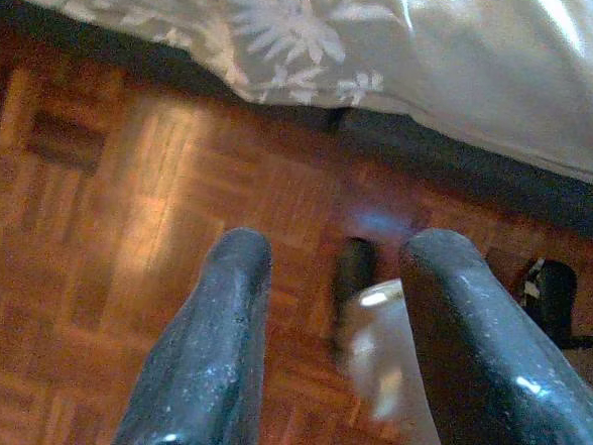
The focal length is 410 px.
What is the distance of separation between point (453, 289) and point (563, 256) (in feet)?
2.302

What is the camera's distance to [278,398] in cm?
68.7

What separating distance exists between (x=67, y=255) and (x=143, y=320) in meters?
0.169

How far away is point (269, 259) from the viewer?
98 millimetres

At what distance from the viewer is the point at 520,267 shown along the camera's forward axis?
25.64 inches

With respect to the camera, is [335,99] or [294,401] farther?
[294,401]

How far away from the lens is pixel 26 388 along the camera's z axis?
0.716 metres

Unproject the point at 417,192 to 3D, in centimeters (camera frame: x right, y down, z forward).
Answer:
(19.4, -4.9, 65.1)

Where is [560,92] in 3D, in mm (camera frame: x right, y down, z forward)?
(167, -82, 251)

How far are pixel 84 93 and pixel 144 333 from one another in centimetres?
40.9

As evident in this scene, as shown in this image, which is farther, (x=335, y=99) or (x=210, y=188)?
(x=210, y=188)

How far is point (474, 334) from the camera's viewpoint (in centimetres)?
6.4

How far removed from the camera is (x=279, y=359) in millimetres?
682

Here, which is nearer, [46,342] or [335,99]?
[335,99]

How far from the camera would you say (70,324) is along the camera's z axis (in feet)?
2.295

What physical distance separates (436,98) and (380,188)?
0.356 meters

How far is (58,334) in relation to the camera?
0.703 m

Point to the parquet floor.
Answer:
[111,236]
